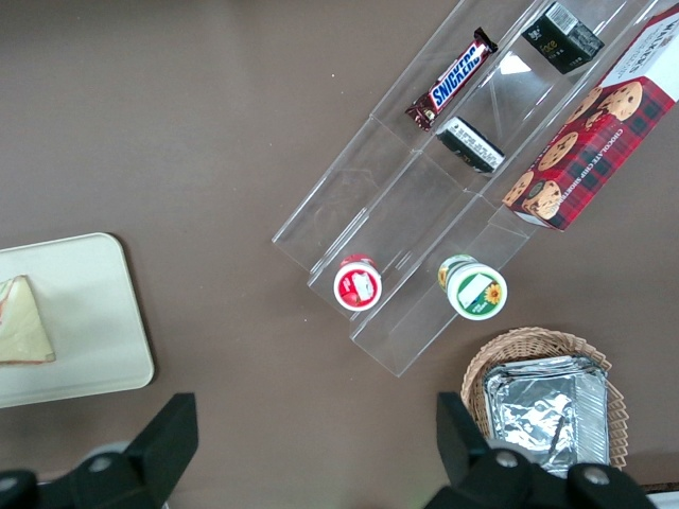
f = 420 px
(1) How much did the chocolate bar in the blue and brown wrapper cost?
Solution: Can't tell from the photo.
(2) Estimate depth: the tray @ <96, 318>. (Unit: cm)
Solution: 66.8 centimeters
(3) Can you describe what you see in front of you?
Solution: A brown surface holds a clear divided organizer with a wrapped bar, two small dark boxes, two small lidded tubs and a red plaid box showing cookies. A wicker basket holds something silver and shiny, and a pale tray on the left has a piece of food on it. Black gripper fingers show along the bottom edge.
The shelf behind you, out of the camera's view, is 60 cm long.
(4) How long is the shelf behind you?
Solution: The shelf behind me is 60 cm long.
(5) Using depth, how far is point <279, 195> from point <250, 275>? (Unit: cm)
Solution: 13.0 centimeters
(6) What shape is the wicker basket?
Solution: The basket is round.
